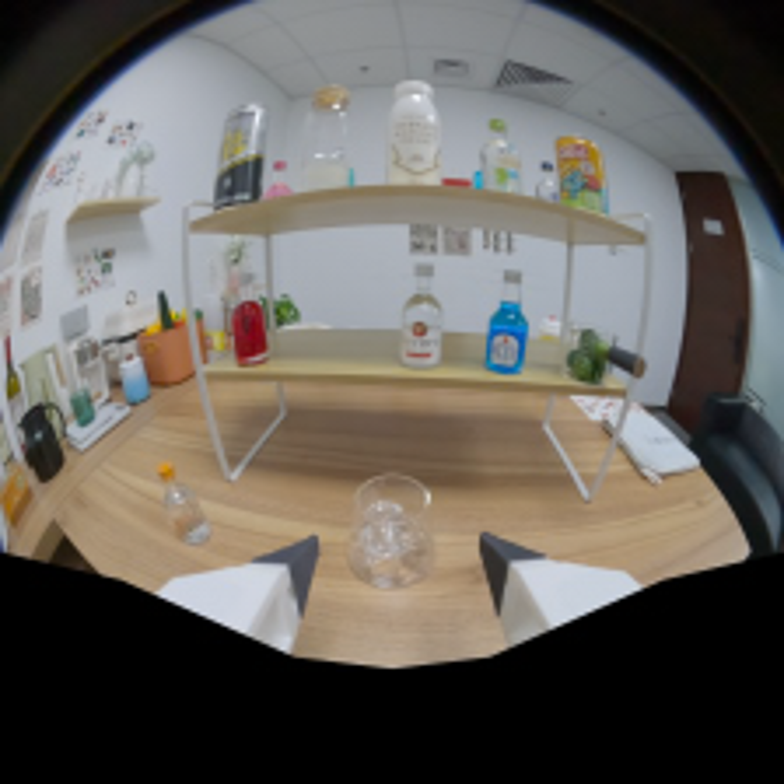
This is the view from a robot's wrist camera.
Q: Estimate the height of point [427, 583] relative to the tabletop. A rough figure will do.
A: About 0 centimetres.
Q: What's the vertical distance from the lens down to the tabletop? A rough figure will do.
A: About 26 centimetres.
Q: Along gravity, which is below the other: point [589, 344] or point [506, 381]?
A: Point [506, 381].
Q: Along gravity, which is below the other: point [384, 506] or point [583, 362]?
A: Point [384, 506].
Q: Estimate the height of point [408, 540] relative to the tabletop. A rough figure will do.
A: About 6 centimetres.
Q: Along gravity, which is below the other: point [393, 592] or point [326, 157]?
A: Point [393, 592].
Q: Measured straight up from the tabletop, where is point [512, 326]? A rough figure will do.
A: About 21 centimetres.
